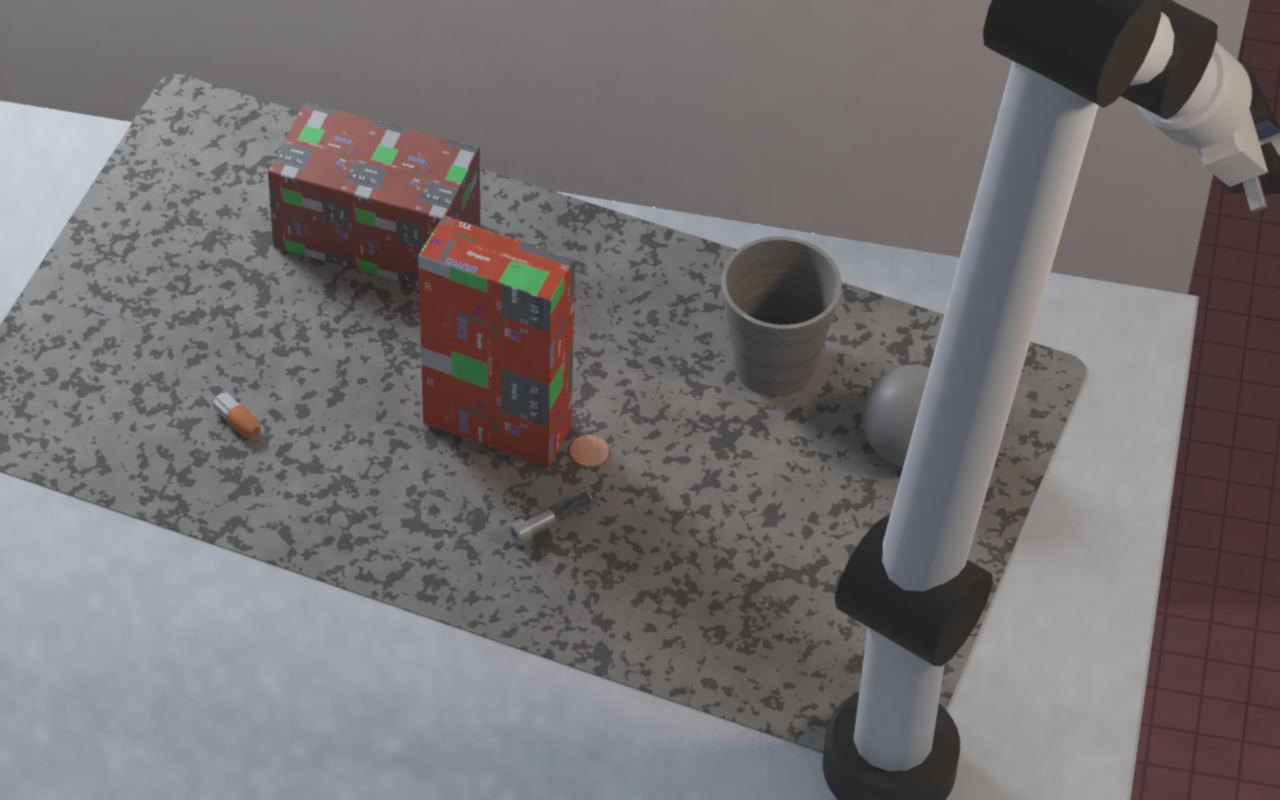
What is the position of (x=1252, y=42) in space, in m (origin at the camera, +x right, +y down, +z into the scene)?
(0.615, -0.359, 3.915)

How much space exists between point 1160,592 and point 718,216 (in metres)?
0.600

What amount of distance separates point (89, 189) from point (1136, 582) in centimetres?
76.2

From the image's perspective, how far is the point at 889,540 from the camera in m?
2.207

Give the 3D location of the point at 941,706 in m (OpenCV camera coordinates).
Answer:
(0.184, 0.187, 2.379)

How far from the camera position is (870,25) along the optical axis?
2975 millimetres

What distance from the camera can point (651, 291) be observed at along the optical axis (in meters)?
2.622

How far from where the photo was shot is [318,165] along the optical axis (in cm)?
258.1

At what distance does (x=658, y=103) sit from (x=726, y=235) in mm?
451

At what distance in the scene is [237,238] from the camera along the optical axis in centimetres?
264.1

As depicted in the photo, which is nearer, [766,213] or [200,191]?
[200,191]

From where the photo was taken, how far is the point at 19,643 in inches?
95.71

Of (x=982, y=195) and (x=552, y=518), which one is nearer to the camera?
(x=982, y=195)

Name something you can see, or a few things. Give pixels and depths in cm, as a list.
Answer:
- box (496, 340): 244.7 cm
- cup (779, 311): 258.5 cm

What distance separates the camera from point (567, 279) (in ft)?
7.922

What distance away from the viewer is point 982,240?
6.735ft

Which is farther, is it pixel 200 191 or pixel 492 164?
pixel 492 164

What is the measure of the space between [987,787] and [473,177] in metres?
0.548
